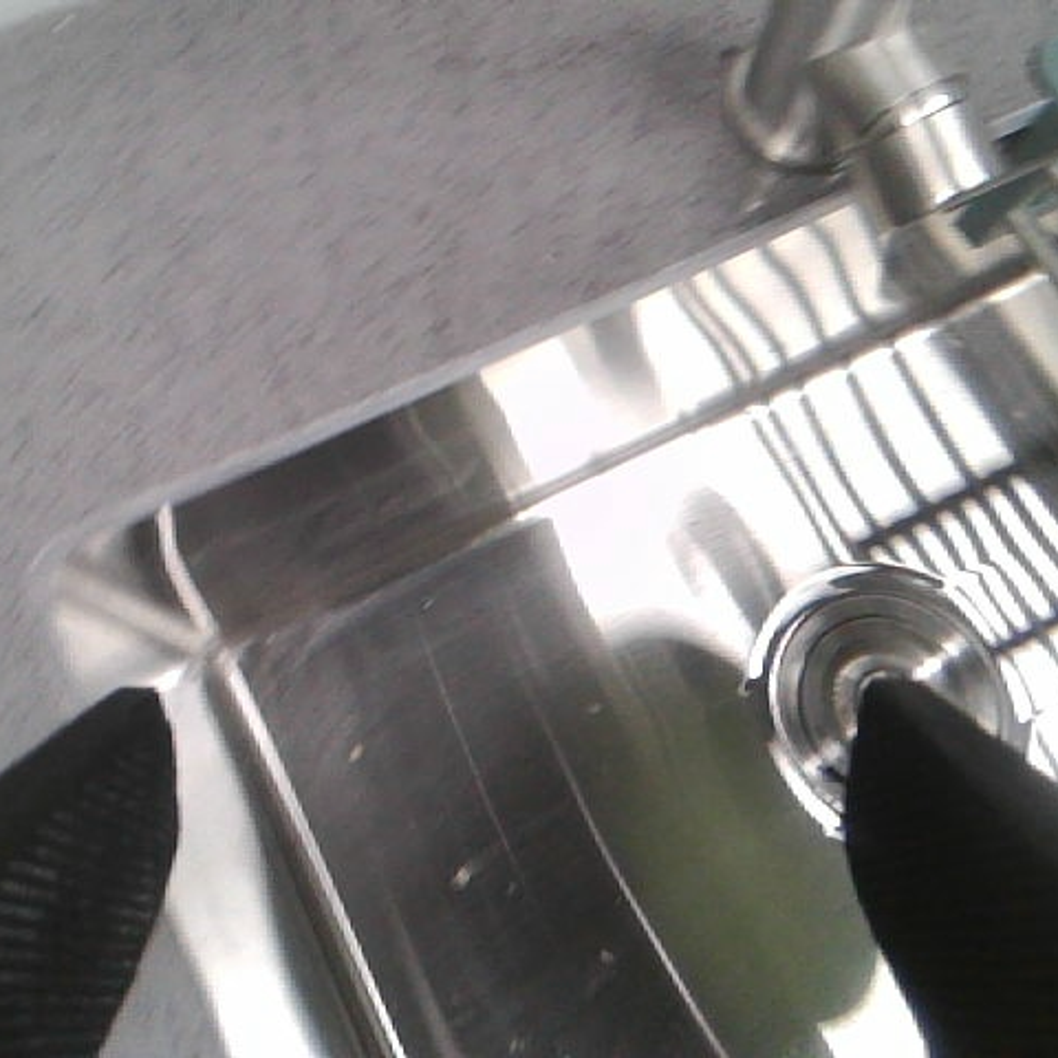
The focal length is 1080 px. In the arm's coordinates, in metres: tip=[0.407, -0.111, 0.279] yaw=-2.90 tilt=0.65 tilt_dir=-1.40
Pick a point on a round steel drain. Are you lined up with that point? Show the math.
Round steel drain: at (829, 666)
Spot straight below the gripper: (462, 774)
Gap right in the picture ≈ 0.174 m
Gap up in the picture ≈ 0.051 m
Picture right, in the arm's axes = (cos(yaw), sin(yaw)) = (cos(-2.90), sin(-2.90)) = (-0.971, -0.239)
Picture up, in the arm's axes = (-sin(yaw), cos(yaw)) = (0.239, -0.971)
Move = gap right × picture right + gap up × picture up = 0.174 × (-0.971, -0.239) + 0.051 × (0.239, -0.971) = (-0.157, -0.091) m
New position = tip + move = (0.407, -0.111) + (-0.157, -0.091) = (0.250, -0.202) m
Length of the move = √((-0.157)² + (-0.091)²) = 0.181 m
Lined up (within 0.02 m)? 0.181 ≥ 0.02, so no
